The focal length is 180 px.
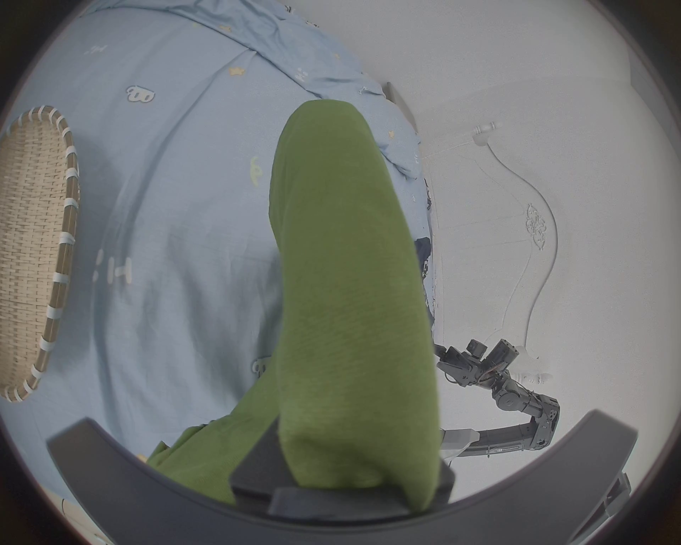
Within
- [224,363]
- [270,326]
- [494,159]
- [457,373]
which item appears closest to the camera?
[224,363]

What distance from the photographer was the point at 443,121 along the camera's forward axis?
1.023 metres

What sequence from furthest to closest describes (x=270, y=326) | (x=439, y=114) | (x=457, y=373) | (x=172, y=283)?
(x=439, y=114) → (x=457, y=373) → (x=270, y=326) → (x=172, y=283)

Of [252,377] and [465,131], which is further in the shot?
[465,131]

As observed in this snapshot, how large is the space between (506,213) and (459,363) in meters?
0.845

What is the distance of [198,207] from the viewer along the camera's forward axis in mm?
188

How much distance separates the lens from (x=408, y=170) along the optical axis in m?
0.691

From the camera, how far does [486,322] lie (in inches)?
28.05

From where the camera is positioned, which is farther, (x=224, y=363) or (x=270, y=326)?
(x=270, y=326)

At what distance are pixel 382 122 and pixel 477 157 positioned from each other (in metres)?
0.734

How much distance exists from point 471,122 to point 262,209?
1.479 meters

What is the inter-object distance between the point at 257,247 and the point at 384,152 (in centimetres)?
60.8

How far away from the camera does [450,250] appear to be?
884 millimetres

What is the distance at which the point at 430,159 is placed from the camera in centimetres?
101.7

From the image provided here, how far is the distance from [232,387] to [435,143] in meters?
1.514

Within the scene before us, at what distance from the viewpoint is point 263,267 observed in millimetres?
252

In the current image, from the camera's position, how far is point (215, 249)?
0.668ft

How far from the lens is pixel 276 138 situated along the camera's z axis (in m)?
0.277

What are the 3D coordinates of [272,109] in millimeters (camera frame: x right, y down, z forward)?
(-132, -316, 270)

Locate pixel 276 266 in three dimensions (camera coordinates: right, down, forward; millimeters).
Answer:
(-95, -10, 268)

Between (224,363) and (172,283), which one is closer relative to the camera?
(172,283)

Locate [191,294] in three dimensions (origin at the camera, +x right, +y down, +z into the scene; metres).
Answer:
(-0.173, 0.025, 0.178)

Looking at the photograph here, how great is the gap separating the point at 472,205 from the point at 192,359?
1194 mm
